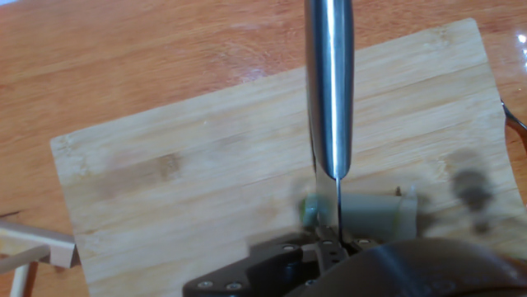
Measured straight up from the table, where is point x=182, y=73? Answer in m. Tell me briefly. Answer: It's 0.000 m up.
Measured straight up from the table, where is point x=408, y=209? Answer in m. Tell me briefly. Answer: Its height is 0.039 m.
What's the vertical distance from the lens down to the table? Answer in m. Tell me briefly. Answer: The camera is at 0.295 m.
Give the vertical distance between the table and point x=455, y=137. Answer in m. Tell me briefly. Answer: It's 0.015 m up.
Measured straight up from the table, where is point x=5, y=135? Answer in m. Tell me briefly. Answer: It's 0.000 m up.
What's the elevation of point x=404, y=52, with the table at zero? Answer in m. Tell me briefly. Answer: It's 0.016 m up.
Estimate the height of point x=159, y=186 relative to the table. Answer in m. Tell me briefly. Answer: Its height is 0.017 m.
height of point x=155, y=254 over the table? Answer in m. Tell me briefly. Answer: It's 0.017 m up.
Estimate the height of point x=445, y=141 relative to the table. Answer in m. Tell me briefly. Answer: It's 0.015 m up.
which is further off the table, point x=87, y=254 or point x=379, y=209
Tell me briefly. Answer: It's point x=379, y=209.
